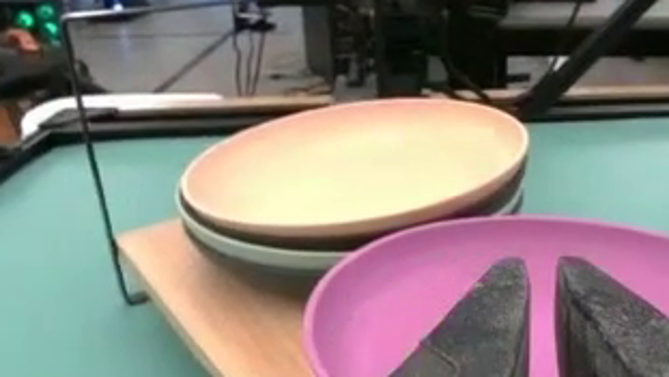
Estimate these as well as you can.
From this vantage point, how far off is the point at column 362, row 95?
0.770 m

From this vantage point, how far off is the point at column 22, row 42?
2.859 m

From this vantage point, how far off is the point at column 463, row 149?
0.427 m

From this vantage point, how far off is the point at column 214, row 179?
0.417 m

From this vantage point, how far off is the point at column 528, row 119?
0.739 m

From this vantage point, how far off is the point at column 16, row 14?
4.673 m

